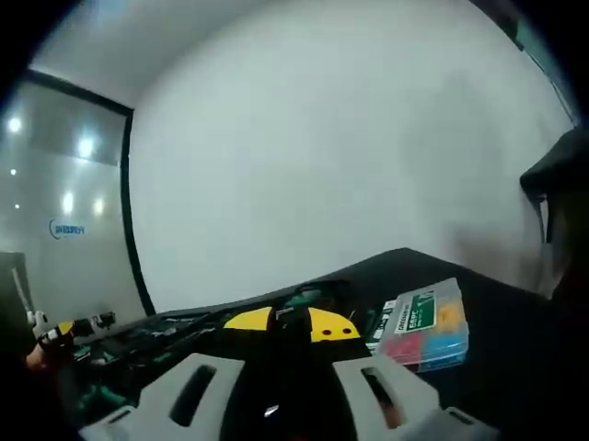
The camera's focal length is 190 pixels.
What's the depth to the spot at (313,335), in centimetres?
Depth: 8.0 cm.
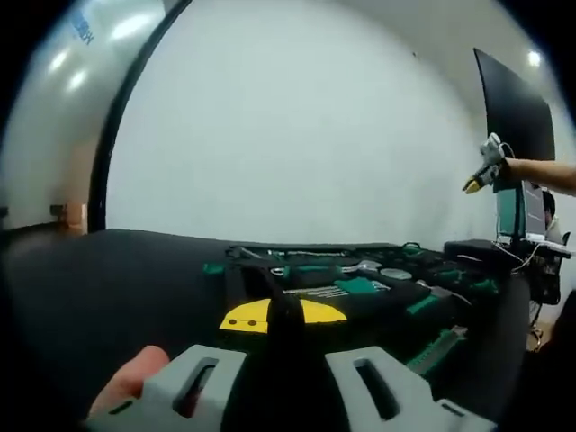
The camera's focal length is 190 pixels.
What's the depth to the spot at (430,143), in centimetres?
Depth: 94.1 cm.
